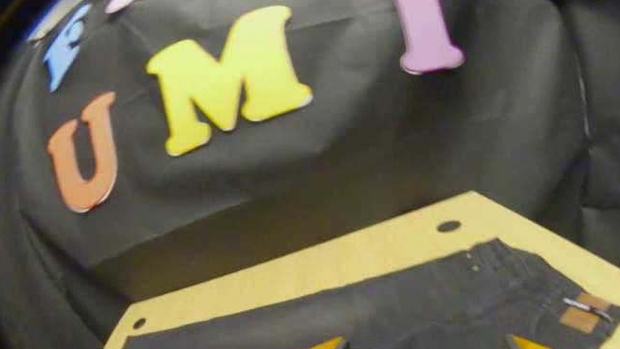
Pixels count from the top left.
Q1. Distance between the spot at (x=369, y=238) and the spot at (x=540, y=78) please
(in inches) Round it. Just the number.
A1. 27

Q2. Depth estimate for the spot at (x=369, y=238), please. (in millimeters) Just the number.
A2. 686

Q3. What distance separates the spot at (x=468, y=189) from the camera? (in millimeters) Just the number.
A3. 733

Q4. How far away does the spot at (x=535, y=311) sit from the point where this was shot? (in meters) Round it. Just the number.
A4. 0.25

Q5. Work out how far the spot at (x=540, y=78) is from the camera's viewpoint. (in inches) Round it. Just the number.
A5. 25

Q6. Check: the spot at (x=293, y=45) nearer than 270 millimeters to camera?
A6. no

